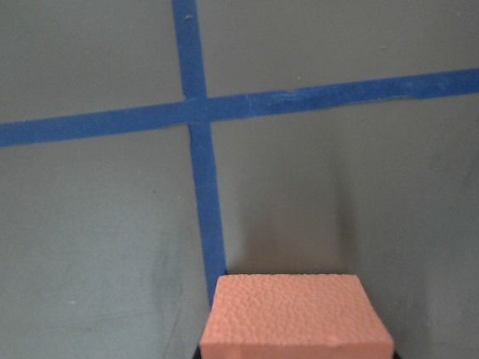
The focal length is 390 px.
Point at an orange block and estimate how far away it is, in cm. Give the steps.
Location: (287, 338)
Edges: (202, 339), (392, 339)
Apparent size = 392 - 202 = 190 px
Real size ~ 6.0 cm
Distance from the camera = focal length * real size / apparent size = 390 * 6.0 / 190 = 12.3 cm
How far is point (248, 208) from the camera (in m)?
0.172
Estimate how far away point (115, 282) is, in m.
0.180
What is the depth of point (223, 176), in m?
0.170
